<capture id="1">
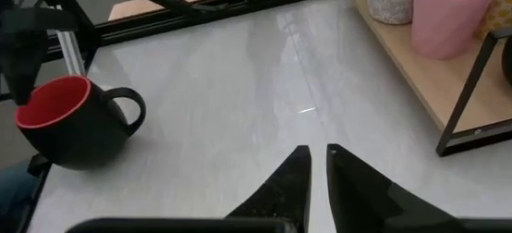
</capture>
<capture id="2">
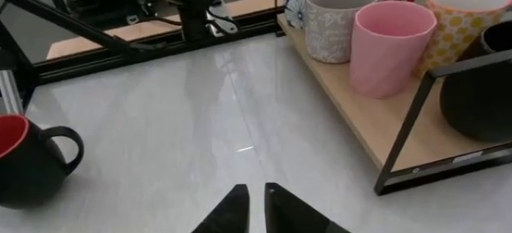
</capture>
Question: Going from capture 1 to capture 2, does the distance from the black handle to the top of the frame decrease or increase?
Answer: Increase

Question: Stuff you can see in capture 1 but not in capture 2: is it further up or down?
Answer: Down

